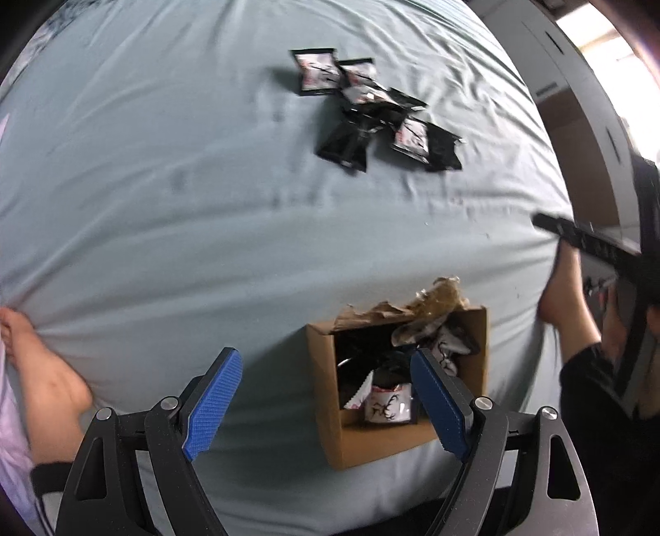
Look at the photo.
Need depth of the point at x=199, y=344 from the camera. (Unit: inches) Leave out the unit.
8.8

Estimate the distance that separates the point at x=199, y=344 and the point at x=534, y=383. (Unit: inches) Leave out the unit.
23.1

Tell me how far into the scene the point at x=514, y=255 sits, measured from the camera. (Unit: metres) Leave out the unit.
0.328

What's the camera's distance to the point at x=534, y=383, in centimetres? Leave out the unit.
35.9

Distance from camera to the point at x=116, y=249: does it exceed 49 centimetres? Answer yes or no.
no

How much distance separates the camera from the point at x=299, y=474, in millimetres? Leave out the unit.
245

